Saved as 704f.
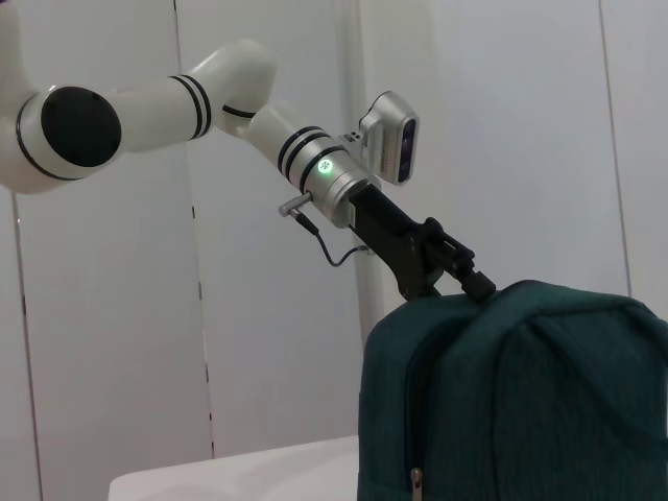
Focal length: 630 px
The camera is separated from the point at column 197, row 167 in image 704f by 4.6 feet.
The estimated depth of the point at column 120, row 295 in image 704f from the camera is 4.5 feet.
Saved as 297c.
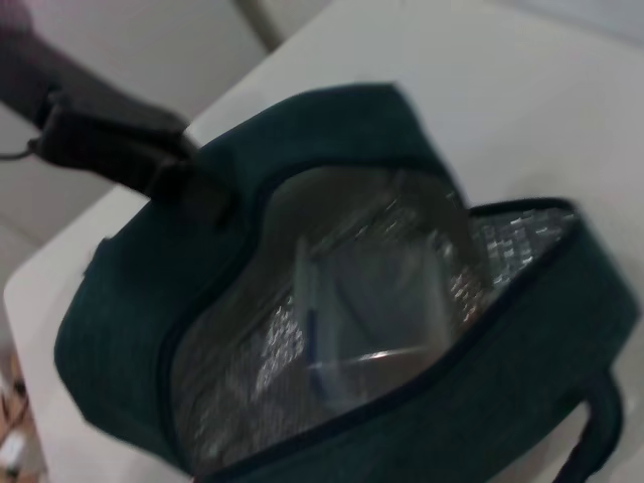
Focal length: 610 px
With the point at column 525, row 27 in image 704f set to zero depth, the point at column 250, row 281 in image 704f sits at 1.9 feet.
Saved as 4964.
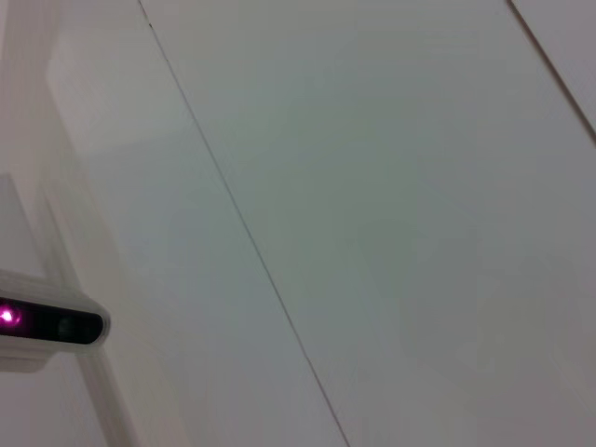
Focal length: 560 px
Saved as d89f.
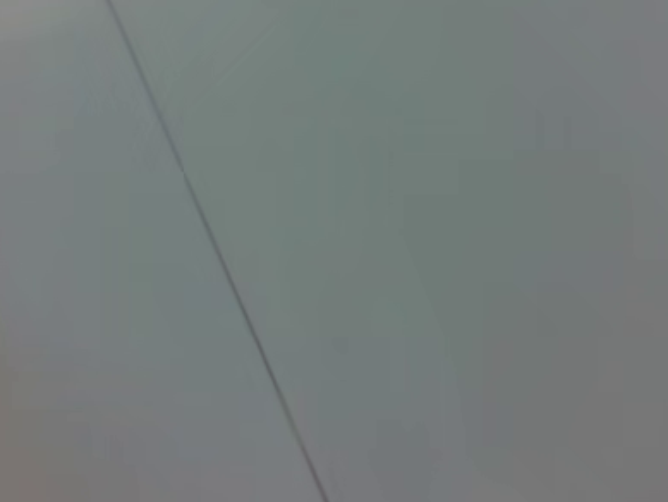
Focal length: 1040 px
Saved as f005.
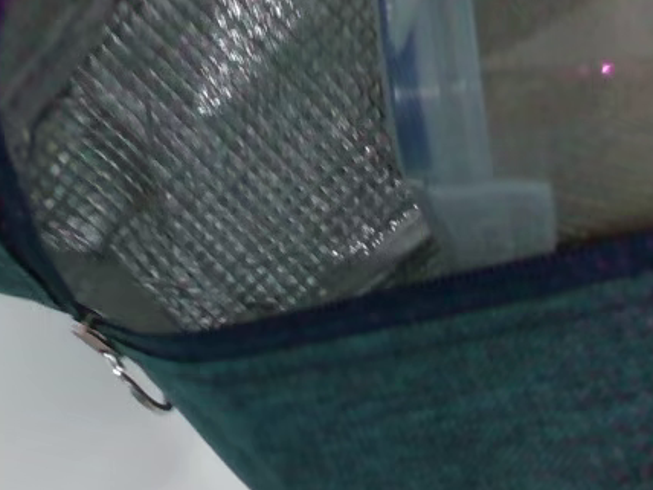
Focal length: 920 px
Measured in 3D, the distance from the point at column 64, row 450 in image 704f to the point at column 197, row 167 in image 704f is 2.2 feet.
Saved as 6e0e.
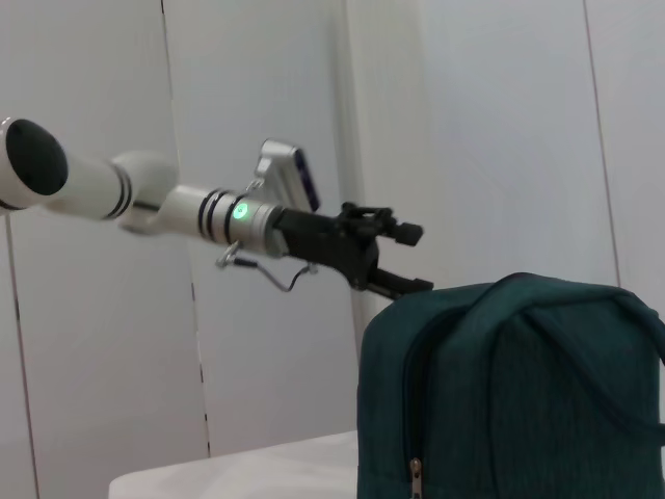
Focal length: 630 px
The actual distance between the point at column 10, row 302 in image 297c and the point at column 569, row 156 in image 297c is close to 1.9 feet.
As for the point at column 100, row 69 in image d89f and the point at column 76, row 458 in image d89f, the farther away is the point at column 76, row 458 in image d89f.
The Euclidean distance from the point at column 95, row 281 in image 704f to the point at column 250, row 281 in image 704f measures 1.1 feet.
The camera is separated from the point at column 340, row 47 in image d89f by 1.7 feet.
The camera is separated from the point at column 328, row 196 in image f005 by 1.0 feet.
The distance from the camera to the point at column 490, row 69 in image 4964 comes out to 1.3 feet.
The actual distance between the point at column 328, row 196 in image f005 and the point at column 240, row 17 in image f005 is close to 0.2 feet.
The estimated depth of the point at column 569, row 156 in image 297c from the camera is 1.5 feet.
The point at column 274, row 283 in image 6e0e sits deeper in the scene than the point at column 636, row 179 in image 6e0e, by 2.3 feet.
